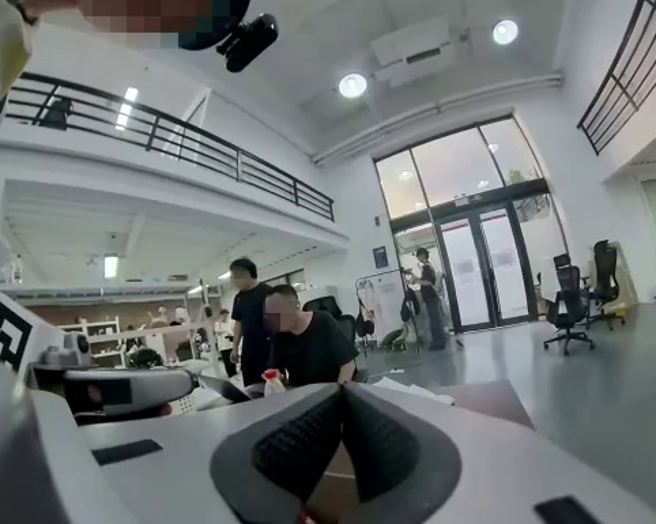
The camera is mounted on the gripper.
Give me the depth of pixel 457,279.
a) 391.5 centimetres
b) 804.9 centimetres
a
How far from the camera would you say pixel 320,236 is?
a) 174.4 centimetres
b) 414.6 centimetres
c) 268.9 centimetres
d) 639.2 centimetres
b
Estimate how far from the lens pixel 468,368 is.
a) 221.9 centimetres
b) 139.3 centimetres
a
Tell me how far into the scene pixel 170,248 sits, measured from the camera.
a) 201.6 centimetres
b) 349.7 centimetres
b
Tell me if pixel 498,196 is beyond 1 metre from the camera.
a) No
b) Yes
b
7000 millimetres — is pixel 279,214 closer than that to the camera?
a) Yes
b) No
a
